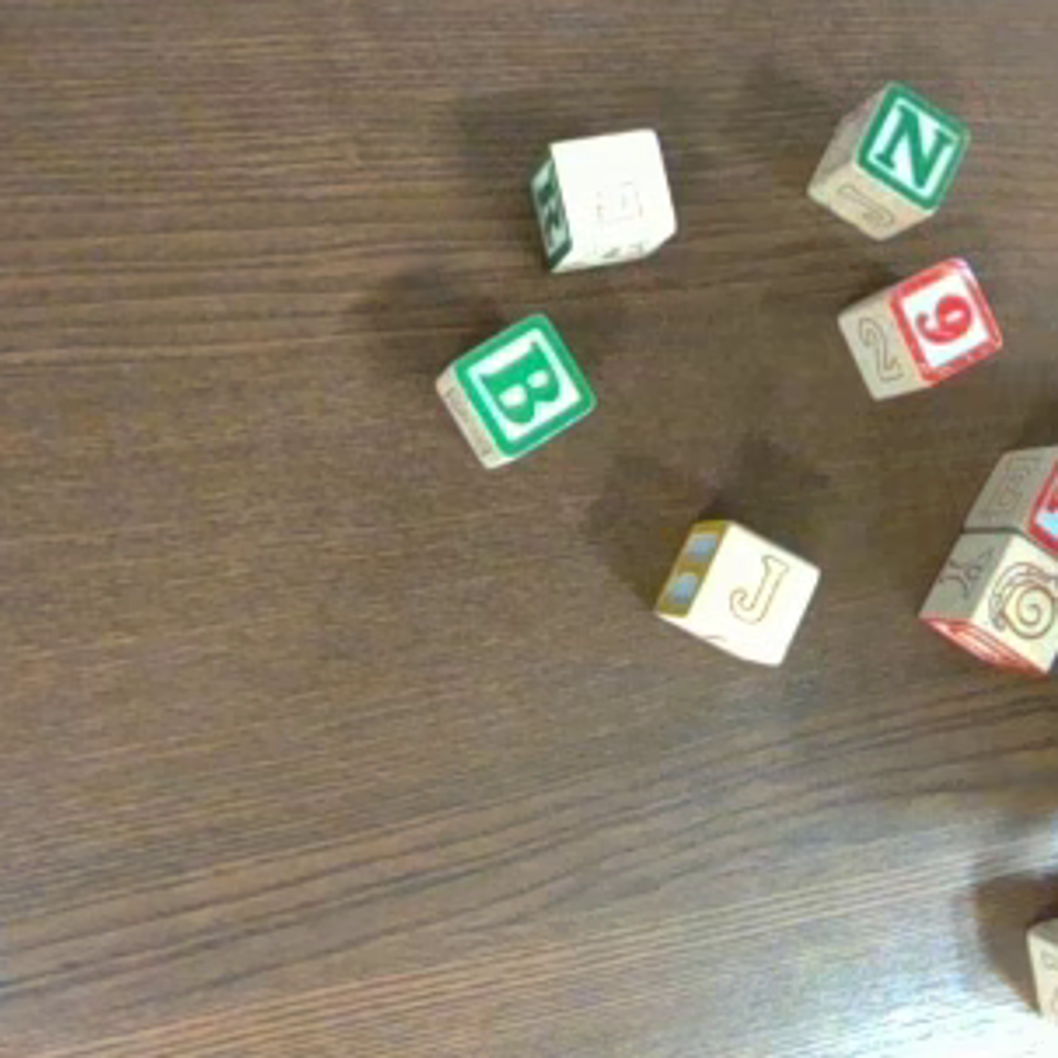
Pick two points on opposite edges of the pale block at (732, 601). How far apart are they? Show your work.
Physical size ≈ 3.2 cm
Opposite edges: (713, 641), (765, 538)
Size in pixels = √((765 - 713)² + (641 - 538)²) = 115 px
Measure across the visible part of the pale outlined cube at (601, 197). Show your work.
Physical size ≈ 3.4 cm
Opposite edges: (589, 136), (614, 259)
Size in pixels = √((614 - 589)² + (259 - 136)²) = 126 px
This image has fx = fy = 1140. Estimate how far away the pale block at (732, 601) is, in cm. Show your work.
Distance = focal length × physical size / size in pixels = 1140 × 3.2 / 115 = 31.7 cm
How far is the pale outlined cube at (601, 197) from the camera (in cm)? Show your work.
Distance = focal length × physical size / size in pixels = 1140 × 3.4 / 126 = 30.8 cm
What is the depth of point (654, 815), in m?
0.335
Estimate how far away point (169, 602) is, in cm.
31.0
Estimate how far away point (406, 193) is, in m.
0.332
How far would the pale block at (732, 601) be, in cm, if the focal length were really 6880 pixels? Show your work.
Distance = focal length × physical size / size in pixels = 6880 × 3.2 / 115 = 191.4 cm
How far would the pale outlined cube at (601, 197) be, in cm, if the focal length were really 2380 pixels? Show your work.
Distance = focal length × physical size / size in pixels = 2380 × 3.4 / 126 = 64.2 cm
